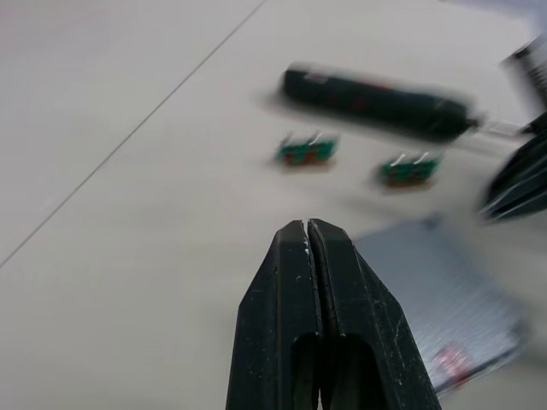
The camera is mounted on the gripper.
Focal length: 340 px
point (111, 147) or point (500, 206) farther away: point (111, 147)
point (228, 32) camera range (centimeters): 40.1
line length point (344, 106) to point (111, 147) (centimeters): 19.8
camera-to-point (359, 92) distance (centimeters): 29.4
